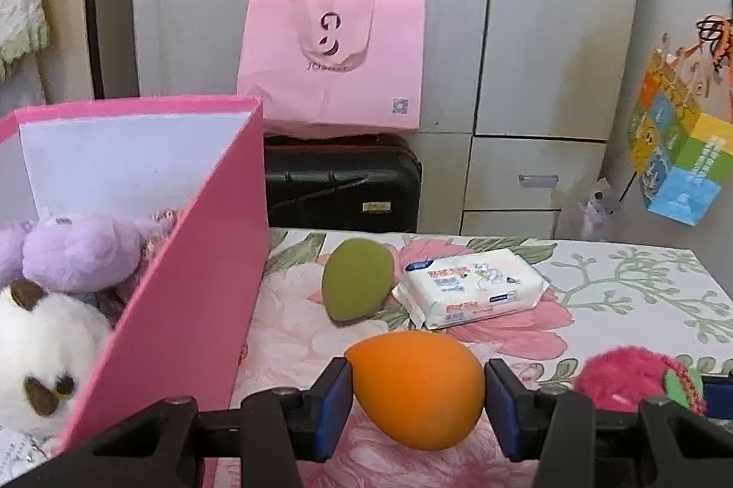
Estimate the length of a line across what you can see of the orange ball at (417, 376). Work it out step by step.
Physical span: about 4.0 cm
Endpoints: (406, 331), (435, 450)
Span in the image = sqrt((435 - 406)^2 + (450 - 331)^2) = 122 px
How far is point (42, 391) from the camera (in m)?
0.141
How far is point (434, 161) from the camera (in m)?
1.034
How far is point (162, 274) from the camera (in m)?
0.135
